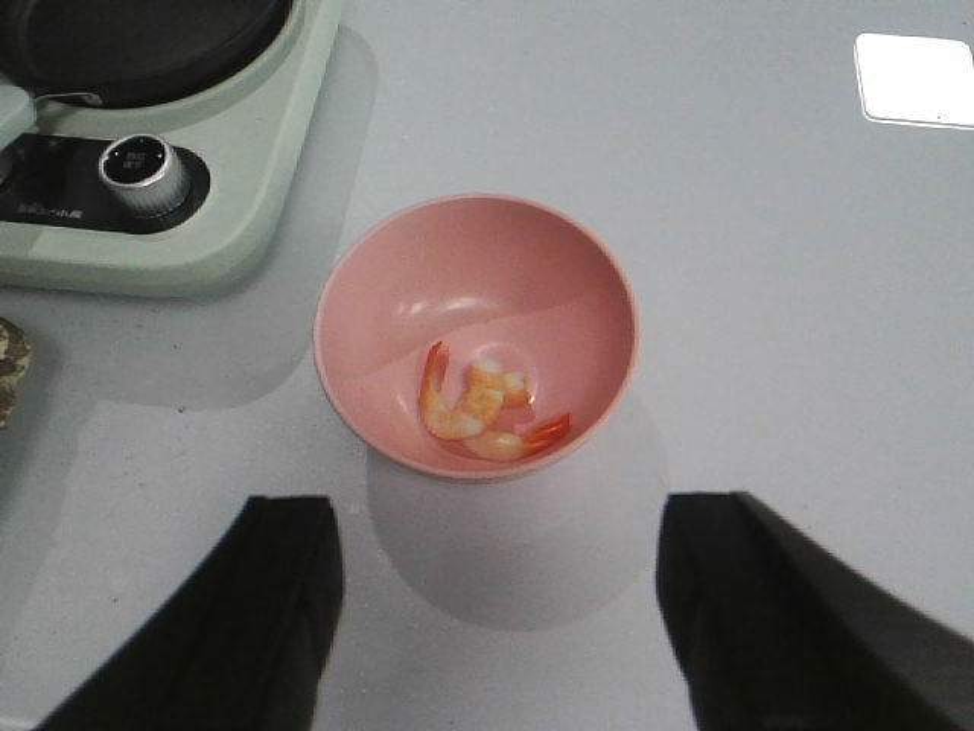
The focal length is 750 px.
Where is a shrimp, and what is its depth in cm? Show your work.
Pixel: (495, 445)
Edges: (473, 452), (566, 431)
Size in the image = √((566 - 473)² + (452 - 431)²) = 95 px
Physical size ≈ 4.1 cm
Depth = focal length × physical size / size in the image = 750 × 4.1 / 95 = 32.4 cm
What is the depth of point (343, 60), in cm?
46.4
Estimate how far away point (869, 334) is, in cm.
36.8
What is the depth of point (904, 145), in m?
0.424
